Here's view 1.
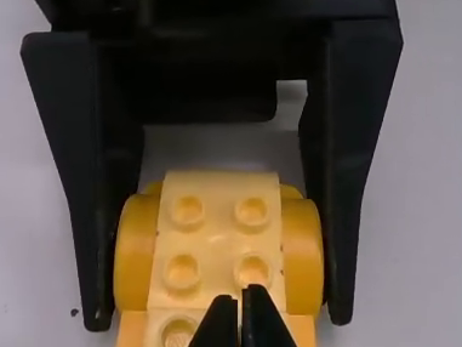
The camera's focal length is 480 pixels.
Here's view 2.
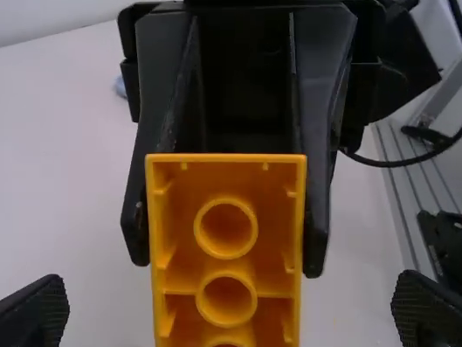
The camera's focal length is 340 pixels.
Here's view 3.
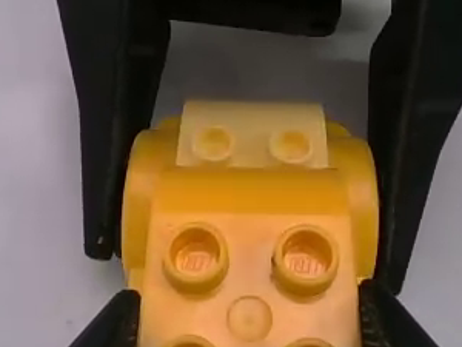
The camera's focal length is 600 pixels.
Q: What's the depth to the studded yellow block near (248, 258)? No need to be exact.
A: 4 in.
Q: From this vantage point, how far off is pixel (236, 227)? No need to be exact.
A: 4 in.
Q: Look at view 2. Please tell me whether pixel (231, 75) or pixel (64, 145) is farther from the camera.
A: Pixel (64, 145).
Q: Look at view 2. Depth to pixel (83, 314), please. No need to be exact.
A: 10 in.
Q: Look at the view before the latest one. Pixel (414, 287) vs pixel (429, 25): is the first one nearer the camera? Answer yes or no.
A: Yes.
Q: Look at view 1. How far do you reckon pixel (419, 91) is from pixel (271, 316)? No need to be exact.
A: 6 in.
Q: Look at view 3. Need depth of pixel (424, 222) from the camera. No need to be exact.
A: 6 in.
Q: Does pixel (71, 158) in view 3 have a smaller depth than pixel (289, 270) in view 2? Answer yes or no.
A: No.
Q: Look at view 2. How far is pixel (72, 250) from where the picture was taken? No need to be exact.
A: 12 in.
